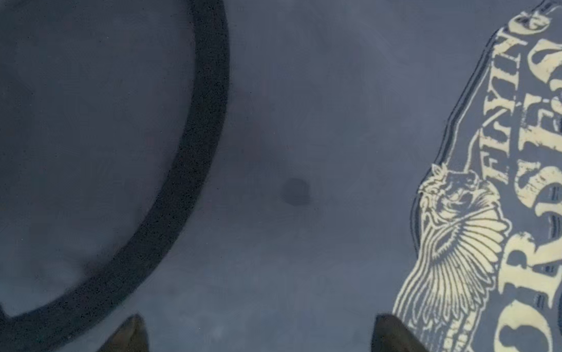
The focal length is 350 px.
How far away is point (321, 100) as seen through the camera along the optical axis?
0.16 meters

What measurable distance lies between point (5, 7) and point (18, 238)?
0.277 ft

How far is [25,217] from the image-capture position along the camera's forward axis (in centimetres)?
13.2

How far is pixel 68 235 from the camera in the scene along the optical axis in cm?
13.6

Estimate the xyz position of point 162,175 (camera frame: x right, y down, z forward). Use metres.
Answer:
(-0.050, -0.001, 0.143)

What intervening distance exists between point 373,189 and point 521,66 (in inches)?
4.14

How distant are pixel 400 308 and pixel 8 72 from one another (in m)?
0.19

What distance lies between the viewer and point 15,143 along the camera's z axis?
0.426ft

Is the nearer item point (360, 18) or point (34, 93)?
point (34, 93)

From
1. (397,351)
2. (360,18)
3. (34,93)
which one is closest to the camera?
(397,351)

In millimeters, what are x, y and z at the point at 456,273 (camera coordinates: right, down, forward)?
(85, 43, 177)

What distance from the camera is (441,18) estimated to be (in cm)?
17.1

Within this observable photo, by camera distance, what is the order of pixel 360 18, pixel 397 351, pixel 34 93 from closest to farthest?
pixel 397 351, pixel 34 93, pixel 360 18

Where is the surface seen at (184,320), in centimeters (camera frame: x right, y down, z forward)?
(-4.1, 5.5, 14.8)

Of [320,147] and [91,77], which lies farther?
[320,147]

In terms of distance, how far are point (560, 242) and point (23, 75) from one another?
26.5 cm

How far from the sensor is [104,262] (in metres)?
0.14

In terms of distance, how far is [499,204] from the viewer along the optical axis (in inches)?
7.17

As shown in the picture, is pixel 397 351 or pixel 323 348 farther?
pixel 323 348

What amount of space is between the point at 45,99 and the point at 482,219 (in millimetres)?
205

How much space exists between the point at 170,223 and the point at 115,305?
0.115ft

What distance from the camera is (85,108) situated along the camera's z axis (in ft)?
0.44

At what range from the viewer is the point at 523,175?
18.5 cm
